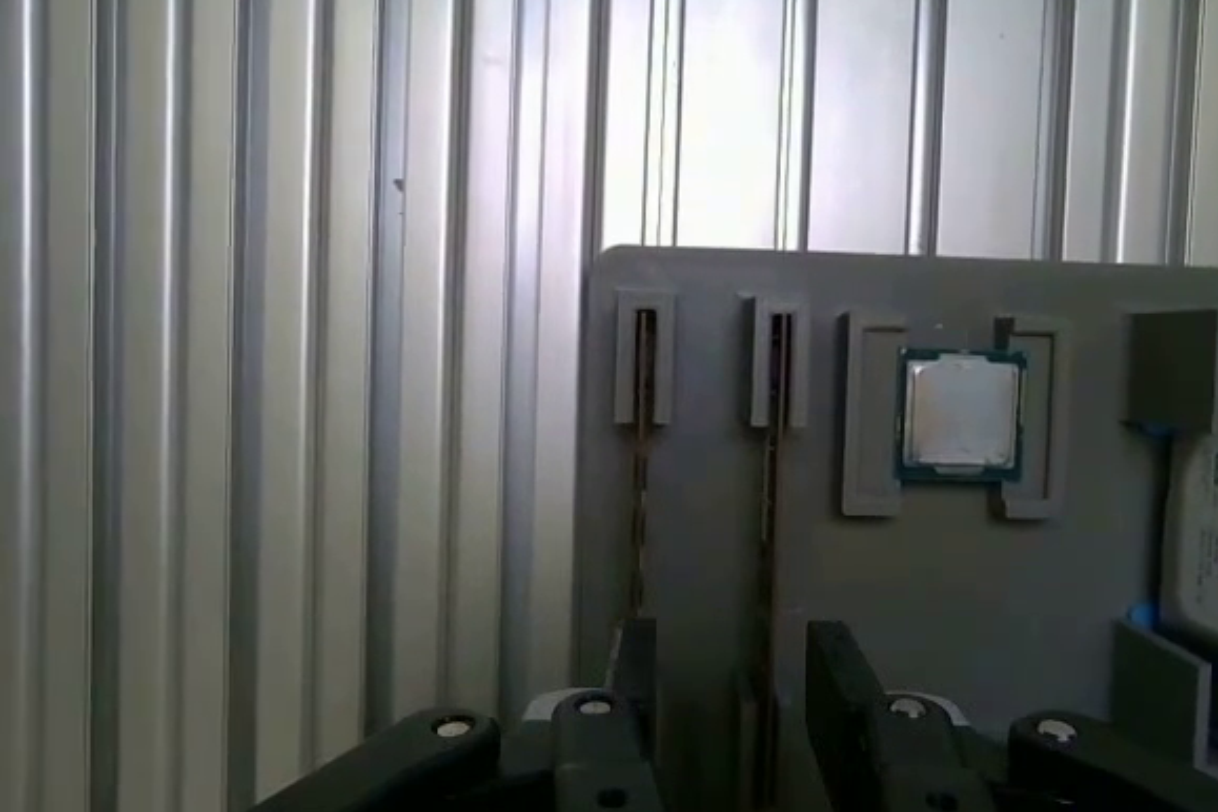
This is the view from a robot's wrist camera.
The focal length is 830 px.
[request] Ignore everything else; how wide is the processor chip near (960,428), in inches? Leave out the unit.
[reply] 1.4
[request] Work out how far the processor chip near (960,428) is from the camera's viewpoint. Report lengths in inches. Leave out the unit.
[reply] 9.1
